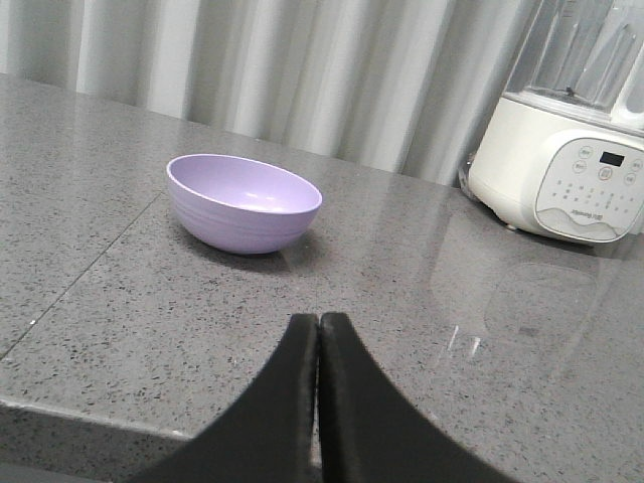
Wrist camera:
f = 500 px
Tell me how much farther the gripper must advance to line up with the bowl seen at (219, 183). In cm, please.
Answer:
Roughly 37.1 centimetres ahead of the tips.
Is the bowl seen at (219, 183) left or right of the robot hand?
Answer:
Left, no doubt.
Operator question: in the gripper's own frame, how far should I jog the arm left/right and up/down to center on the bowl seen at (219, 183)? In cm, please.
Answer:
Move 9.6 centimetres to the left and 6.4 centimetres down.
